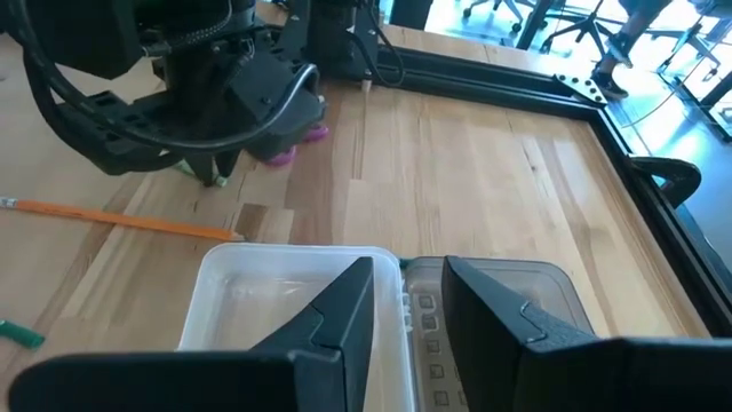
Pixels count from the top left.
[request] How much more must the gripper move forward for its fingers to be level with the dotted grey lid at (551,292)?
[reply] 15.3 cm.
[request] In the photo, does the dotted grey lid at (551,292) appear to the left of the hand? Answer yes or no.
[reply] No.
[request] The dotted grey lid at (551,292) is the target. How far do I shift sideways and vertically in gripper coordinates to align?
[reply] Right 13.0 cm, then down 11.0 cm.
